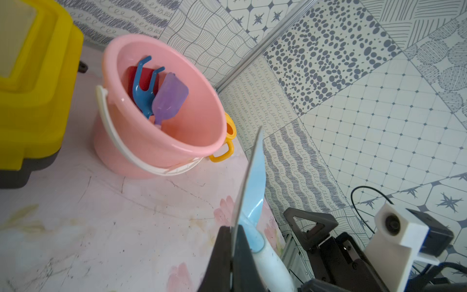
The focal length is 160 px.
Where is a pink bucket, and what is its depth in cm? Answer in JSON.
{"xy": [130, 143], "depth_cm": 22.4}
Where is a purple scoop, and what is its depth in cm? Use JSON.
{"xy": [172, 93], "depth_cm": 34.0}
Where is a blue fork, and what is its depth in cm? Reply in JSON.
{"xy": [143, 96], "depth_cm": 30.7}
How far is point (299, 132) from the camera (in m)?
0.669
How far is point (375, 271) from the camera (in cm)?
19.1
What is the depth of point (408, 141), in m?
0.494
